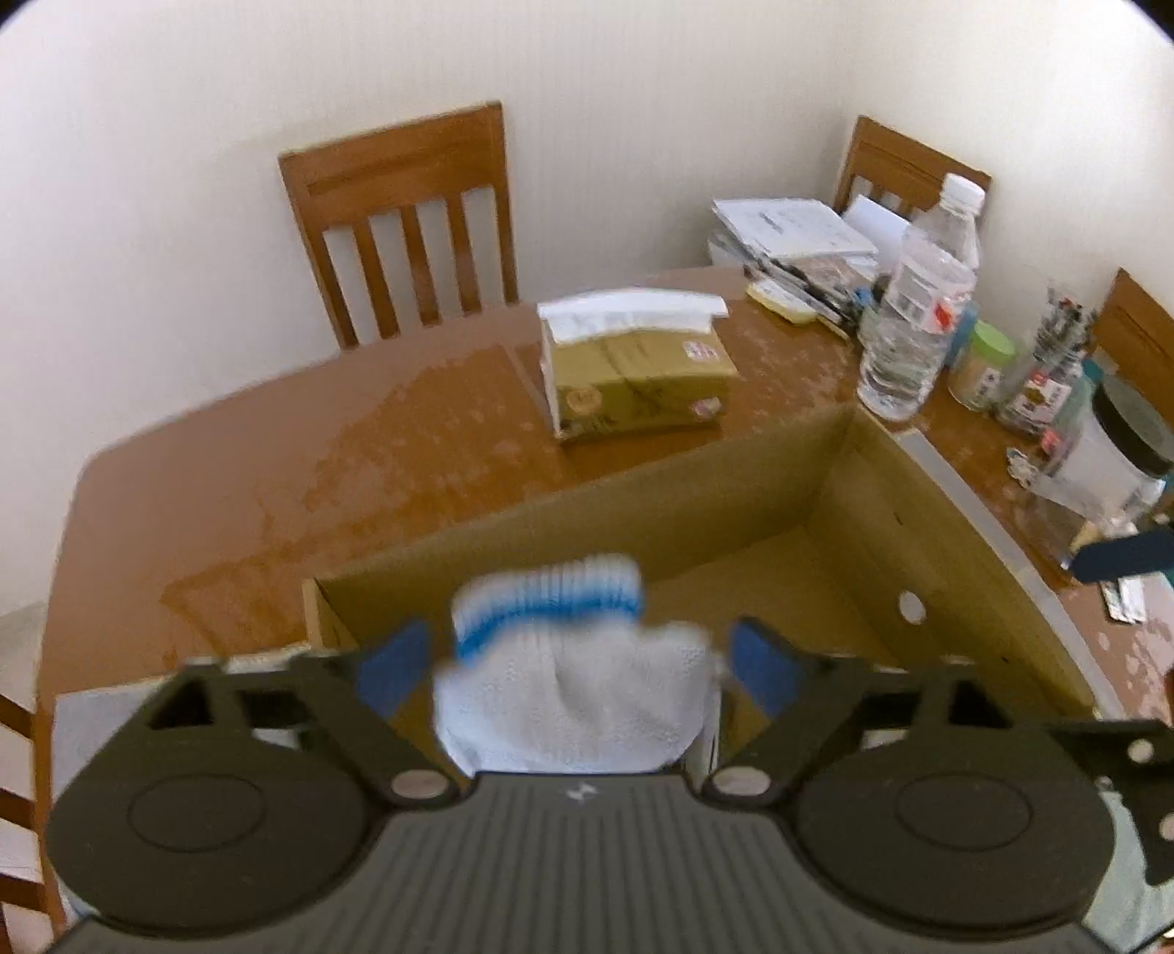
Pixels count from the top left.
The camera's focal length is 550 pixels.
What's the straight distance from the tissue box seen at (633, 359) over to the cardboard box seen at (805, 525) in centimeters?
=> 16.2cm
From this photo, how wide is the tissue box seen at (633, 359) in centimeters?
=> 13.2cm
